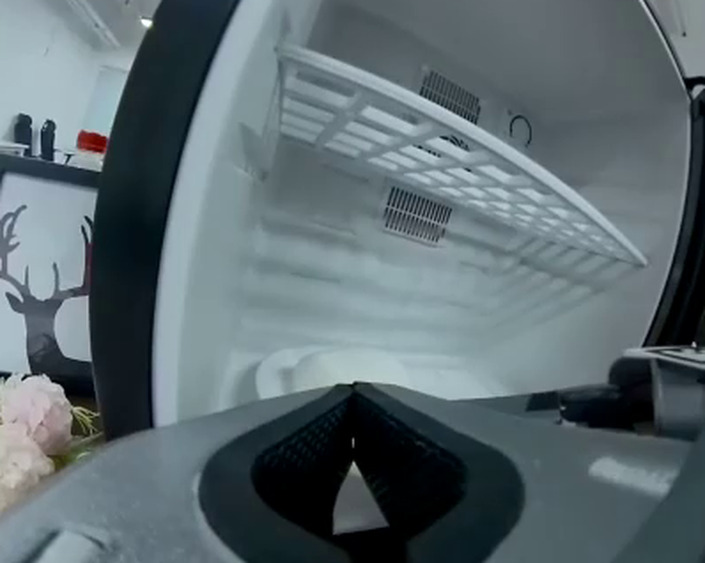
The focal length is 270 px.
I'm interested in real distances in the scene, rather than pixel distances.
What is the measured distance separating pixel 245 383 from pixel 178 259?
0.18 m

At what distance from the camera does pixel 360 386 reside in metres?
0.11

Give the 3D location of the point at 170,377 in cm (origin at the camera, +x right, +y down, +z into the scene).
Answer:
(-5.5, 3.0, 7.2)

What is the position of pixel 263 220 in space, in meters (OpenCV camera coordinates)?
(-0.091, -0.061, 0.258)

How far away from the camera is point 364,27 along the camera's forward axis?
0.22 meters

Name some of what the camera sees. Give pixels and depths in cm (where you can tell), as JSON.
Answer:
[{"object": "shelf", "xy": [452, 165], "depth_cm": 14.5}, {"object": "plate", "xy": [300, 374]}]

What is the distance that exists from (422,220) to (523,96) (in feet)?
0.73

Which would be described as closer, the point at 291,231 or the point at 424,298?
the point at 291,231

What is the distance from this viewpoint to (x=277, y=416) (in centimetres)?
8.3

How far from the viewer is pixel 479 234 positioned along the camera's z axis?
33.8 centimetres

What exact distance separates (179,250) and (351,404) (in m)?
0.08

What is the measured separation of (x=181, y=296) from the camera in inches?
2.59

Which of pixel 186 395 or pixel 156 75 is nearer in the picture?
pixel 156 75

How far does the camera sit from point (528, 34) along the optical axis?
6.58 inches

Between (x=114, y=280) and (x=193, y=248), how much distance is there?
2.5cm

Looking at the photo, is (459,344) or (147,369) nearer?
(147,369)

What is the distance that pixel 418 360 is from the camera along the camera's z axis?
1.118 ft

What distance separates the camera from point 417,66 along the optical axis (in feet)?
0.80
